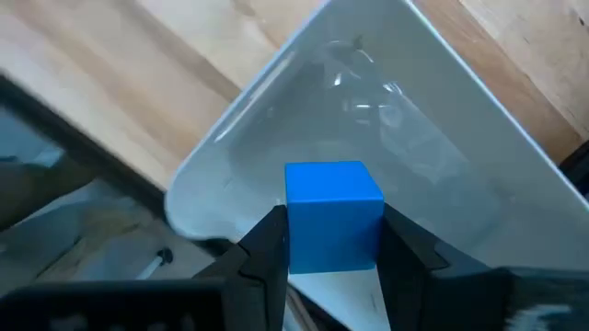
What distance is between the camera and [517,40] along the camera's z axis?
0.192m

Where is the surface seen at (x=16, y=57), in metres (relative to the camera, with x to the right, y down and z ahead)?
(-0.187, -0.071, 0.195)

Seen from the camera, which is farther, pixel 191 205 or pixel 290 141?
pixel 290 141

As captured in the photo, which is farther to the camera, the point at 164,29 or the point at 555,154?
the point at 555,154

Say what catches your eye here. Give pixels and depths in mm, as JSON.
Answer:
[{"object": "blue cube", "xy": [333, 216], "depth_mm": 94}, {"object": "grey tray", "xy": [423, 120], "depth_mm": 203}]

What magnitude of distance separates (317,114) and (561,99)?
0.169 m

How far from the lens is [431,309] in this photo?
6.0 centimetres

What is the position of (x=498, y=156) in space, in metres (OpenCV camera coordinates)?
(0.114, -0.005, 0.170)

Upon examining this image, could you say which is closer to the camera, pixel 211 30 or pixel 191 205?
pixel 191 205

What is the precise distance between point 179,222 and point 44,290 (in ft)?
0.347

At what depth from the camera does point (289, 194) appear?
96mm

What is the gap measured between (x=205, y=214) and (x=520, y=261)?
0.196m

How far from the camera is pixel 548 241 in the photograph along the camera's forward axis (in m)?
0.176

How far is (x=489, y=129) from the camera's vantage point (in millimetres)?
149

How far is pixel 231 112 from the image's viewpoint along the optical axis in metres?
0.129

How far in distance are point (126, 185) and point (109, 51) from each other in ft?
0.306

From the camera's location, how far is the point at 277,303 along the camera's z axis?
0.275 feet

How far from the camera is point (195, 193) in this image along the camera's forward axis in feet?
0.504
